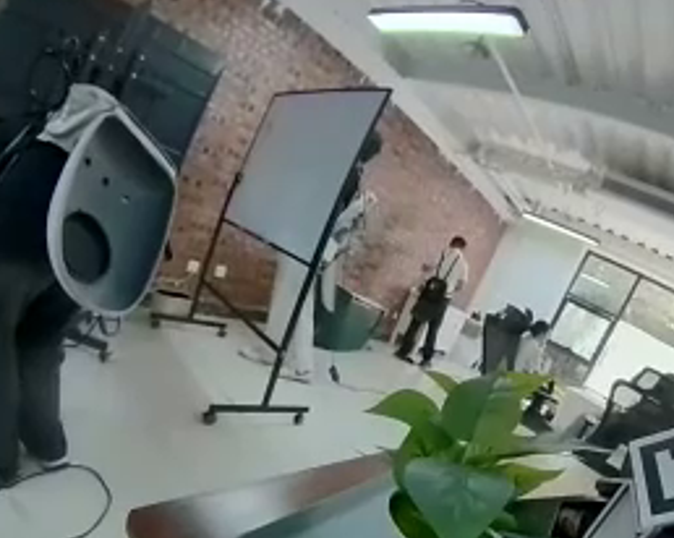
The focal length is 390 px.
Distance of point 657,113 from the lens? Give it in metres. Answer in JSON.
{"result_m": 2.48}
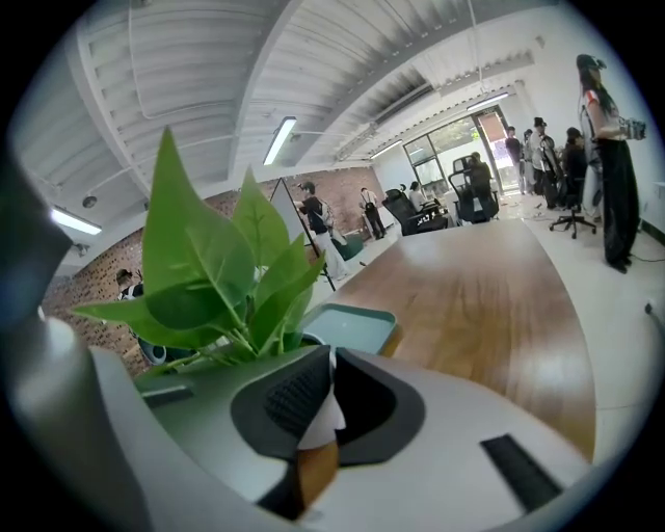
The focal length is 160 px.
Distance of point 338,151 from the lens? Give it in metres. Answer in JSON.
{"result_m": 4.16}
